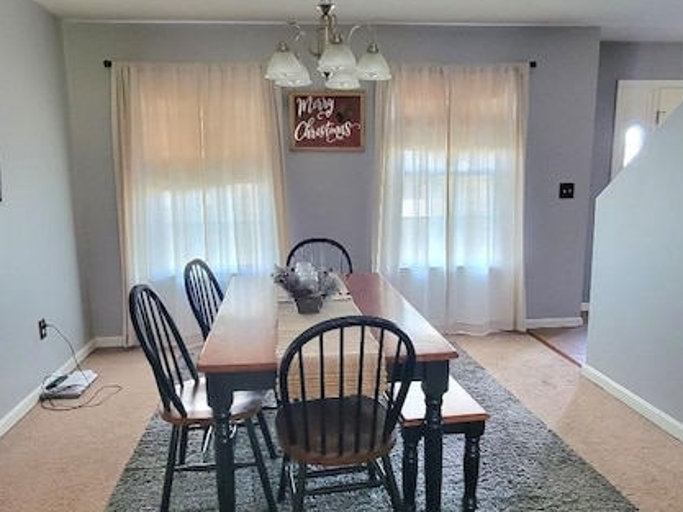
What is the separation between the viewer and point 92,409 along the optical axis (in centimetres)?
268

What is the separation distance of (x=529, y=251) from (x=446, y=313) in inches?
32.8

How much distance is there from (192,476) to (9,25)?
2538 mm

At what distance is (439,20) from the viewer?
12.0 ft

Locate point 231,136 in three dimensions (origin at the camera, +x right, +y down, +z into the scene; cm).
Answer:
(-78, -85, 351)

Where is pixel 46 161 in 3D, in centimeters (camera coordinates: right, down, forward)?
(-185, -60, 297)

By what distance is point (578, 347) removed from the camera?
392 centimetres

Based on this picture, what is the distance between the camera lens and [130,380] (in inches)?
121

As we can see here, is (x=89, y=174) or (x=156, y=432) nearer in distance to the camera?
(x=156, y=432)

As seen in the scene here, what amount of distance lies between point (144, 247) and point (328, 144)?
1538 mm

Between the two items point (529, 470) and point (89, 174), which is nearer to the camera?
point (529, 470)

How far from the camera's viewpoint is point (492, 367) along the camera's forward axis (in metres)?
3.48

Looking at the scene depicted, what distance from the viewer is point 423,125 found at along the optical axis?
3809 mm

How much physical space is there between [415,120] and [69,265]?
105 inches

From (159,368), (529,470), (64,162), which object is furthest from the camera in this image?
(64,162)

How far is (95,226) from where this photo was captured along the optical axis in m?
3.52

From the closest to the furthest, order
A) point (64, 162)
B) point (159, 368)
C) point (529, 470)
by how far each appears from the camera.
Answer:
point (159, 368)
point (529, 470)
point (64, 162)

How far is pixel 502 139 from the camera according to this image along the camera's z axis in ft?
12.9

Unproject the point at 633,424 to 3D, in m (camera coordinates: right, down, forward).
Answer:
(1.45, 0.85, 2.78)

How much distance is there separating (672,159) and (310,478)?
7.40 ft

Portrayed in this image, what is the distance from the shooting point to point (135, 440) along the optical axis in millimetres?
2384

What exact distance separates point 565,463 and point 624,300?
108 centimetres
